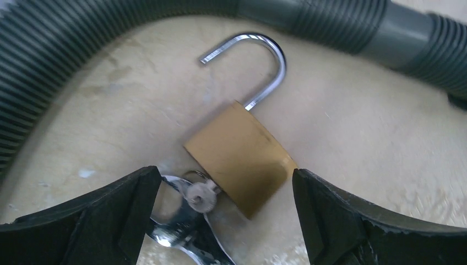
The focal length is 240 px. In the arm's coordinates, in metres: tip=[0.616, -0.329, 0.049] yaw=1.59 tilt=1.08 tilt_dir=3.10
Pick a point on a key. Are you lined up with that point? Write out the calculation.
Key: pixel (200, 195)
Spot straight below the gripper: (223, 174)
Gap right in the picture ≈ -0.015 m
Gap up in the picture ≈ -0.014 m
Picture right, in the arm's axes = (cos(yaw), sin(yaw)) = (cos(1.59), sin(1.59)) = (-0.019, 1.000)
Picture up, in the arm's axes = (-sin(yaw), cos(yaw)) = (-1.000, -0.019)
Move = gap right × picture right + gap up × picture up = -0.015 × (-0.019, 1.000) + (-0.014) × (-1.000, -0.019) = (0.014, -0.015) m
Target = tip + move = (0.616, -0.329) + (0.014, -0.015) = (0.630, -0.344) m
Distance to move = √(0.014² + (-0.015)²) = 0.021 m
Lined up (within 0.02 m)? 0.021 ≥ 0.02, so no
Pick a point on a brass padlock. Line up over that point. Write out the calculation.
Brass padlock: pixel (240, 163)
Spot straight below the gripper: (223, 174)
Gap right in the picture ≈ 0.011 m
Gap up in the picture ≈ 0.008 m
Picture right, in the arm's axes = (cos(yaw), sin(yaw)) = (cos(1.59), sin(1.59)) = (-0.019, 1.000)
Picture up, in the arm's axes = (-sin(yaw), cos(yaw)) = (-1.000, -0.019)
Move = gap right × picture right + gap up × picture up = 0.011 × (-0.019, 1.000) + 0.008 × (-1.000, -0.019) = (-0.008, 0.011) m
Target = tip + move = (0.616, -0.329) + (-0.008, 0.011) = (0.608, -0.318) m
Distance to move = √((-0.008)² + 0.011²) = 0.014 m
Lined up already (within 0.02 m)? 0.014 < 0.02, so yes
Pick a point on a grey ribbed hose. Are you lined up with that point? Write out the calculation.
Grey ribbed hose: pixel (55, 66)
Spot straight below the gripper: (223, 174)
Gap right in the picture ≈ -0.107 m
Gap up in the picture ≈ 0.063 m
Picture right, in the arm's axes = (cos(yaw), sin(yaw)) = (cos(1.59), sin(1.59)) = (-0.019, 1.000)
Picture up, in the arm's axes = (-sin(yaw), cos(yaw)) = (-1.000, -0.019)
Move = gap right × picture right + gap up × picture up = -0.107 × (-0.019, 1.000) + 0.063 × (-1.000, -0.019) = (-0.061, -0.108) m
Target = tip + move = (0.616, -0.329) + (-0.061, -0.108) = (0.555, -0.437) m
Distance to move = √((-0.061)² + (-0.108)²) = 0.124 m
Lined up (within 0.02 m)? 0.124 ≥ 0.02, so no
